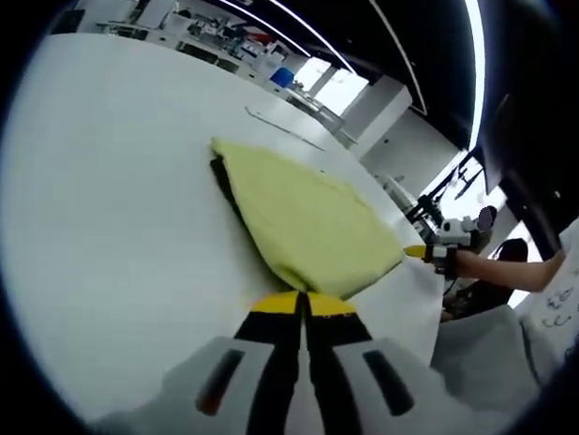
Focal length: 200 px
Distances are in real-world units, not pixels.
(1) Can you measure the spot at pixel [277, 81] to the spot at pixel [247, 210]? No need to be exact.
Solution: Roughly 274 cm in a straight line.
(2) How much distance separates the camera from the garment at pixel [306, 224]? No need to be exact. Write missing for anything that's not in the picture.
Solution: Roughly 20 cm.
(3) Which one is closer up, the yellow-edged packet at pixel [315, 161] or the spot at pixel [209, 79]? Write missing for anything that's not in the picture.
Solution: missing
